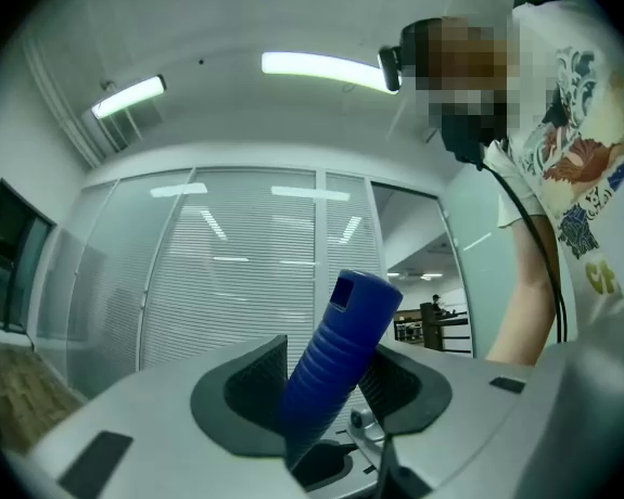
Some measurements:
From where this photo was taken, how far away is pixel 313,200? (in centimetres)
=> About 133.2 centimetres
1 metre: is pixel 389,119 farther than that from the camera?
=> Yes
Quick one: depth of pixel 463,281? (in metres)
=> About 1.231 metres
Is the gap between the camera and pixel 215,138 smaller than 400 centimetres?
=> Yes
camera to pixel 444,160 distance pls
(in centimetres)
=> About 184.7 centimetres
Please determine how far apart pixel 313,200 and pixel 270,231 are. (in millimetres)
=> About 446 millimetres
